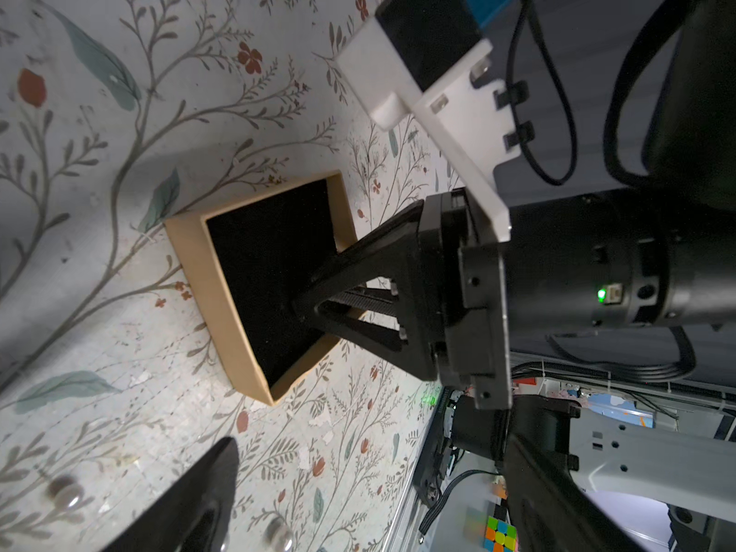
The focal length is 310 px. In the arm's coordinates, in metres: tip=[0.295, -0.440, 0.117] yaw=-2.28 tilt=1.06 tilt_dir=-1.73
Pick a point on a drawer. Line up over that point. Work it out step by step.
Drawer: at (215, 286)
Going straight down, the gripper lands at: (202, 389)
Error right in the picture ≈ -0.008 m (measured in the arm's xy plane; from this camera angle, the point appears right of the landing spot)
Error up in the picture ≈ 0.047 m
Picture right, in the arm's axes = (cos(yaw), sin(yaw)) = (cos(-2.28), sin(-2.28)) = (-0.651, -0.759)
Picture up, in the arm's axes = (-sin(yaw), cos(yaw)) = (0.759, -0.651)
Move = error right · picture right + error up · picture up = -0.008 · (-0.651, -0.759) + 0.047 · (0.759, -0.651) = (0.041, -0.025) m
New position = tip + move = (0.295, -0.440) + (0.041, -0.025) = (0.336, -0.465) m
Length of the move = √(0.041² + (-0.025)²) = 0.048 m
Lined up before moving (within 0.02 m)? 0.048 ≥ 0.02, so no
